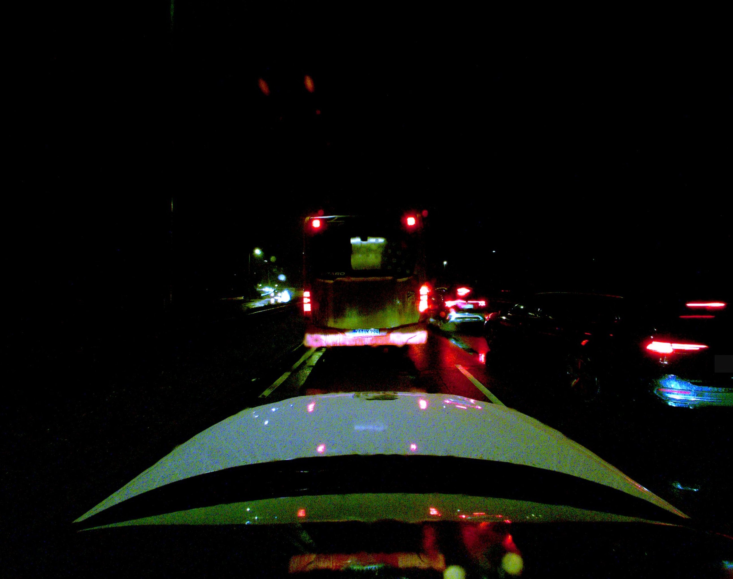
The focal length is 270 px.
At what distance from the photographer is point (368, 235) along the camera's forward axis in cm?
551

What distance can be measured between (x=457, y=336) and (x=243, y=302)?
33960 millimetres

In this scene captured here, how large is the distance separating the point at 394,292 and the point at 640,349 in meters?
3.58

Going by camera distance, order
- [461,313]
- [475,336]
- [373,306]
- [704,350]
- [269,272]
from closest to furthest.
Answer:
[704,350] < [373,306] < [475,336] < [461,313] < [269,272]

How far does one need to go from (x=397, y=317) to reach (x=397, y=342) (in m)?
0.49

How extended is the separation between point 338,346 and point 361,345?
0.47 m

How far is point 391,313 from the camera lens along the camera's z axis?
5.49 m

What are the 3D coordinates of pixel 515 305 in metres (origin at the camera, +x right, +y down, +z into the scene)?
(3.02, 0.36, 5.74)

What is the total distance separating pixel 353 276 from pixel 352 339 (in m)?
1.25

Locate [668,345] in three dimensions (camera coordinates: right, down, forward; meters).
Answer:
(3.05, 0.59, 2.81)

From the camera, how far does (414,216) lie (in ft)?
18.3

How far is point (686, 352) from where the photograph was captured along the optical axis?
2806mm

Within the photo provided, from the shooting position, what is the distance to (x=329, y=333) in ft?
18.0

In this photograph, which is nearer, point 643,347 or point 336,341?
point 643,347

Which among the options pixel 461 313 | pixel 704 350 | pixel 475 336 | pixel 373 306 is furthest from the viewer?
pixel 461 313

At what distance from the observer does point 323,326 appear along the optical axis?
548 centimetres

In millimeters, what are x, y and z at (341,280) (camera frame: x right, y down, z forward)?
(-605, -152, 5499)

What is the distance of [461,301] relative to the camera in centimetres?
1006

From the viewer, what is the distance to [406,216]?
18.4ft

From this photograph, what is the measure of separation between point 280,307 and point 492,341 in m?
8.36

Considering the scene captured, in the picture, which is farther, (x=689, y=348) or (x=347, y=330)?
(x=347, y=330)

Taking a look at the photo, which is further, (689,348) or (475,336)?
(475,336)

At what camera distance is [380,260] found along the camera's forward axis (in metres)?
5.49
